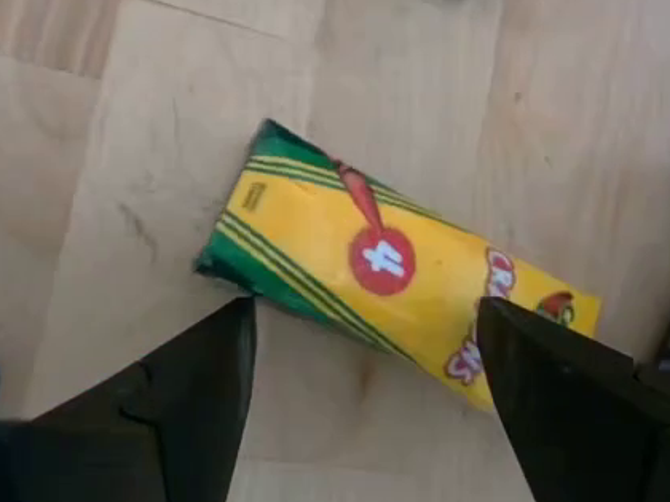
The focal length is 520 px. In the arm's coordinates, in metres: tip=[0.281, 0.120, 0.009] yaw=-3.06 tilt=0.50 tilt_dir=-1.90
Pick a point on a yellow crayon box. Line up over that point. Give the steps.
Yellow crayon box: pixel (398, 271)
Spot straight below the gripper: (370, 316)
Error right in the image: about 0.006 m
Error up in the image: about 0.010 m
Image right, in the arm's axes = (cos(yaw), sin(yaw)) = (cos(-3.06), sin(-3.06)) = (-0.997, -0.082)
Image up, in the arm's axes = (-sin(yaw), cos(yaw)) = (0.082, -0.997)
Move = error right * image right + error up * image up = 0.006 * (-0.997, -0.082) + 0.010 * (0.082, -0.997) = (-0.005, -0.010) m
New position = tip + move = (0.281, 0.120) + (-0.005, -0.010) = (0.276, 0.110) m
Length of the move = sqrt((-0.005)^2 + (-0.010)^2) = 0.011 m
Already lined up (within 0.02 m)? 0.011 < 0.02, so yes
